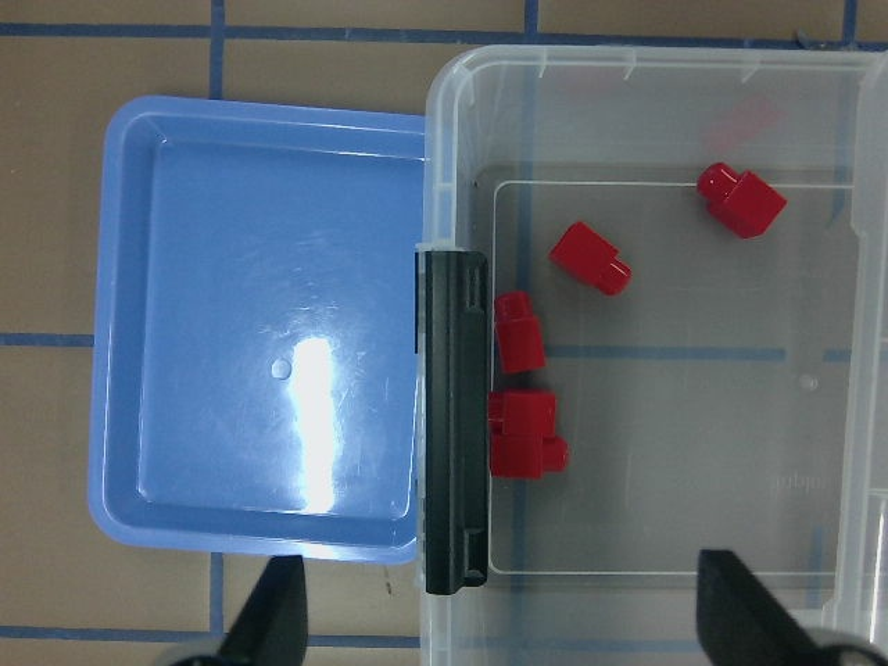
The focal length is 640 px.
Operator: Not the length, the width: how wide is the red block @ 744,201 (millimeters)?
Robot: 39 mm
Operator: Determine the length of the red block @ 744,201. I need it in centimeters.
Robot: 6.1 cm
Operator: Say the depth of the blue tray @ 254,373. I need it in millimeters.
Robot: 503 mm
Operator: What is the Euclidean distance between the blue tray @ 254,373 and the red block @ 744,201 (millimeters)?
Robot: 388 mm
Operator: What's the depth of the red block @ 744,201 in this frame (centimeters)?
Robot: 46.3 cm
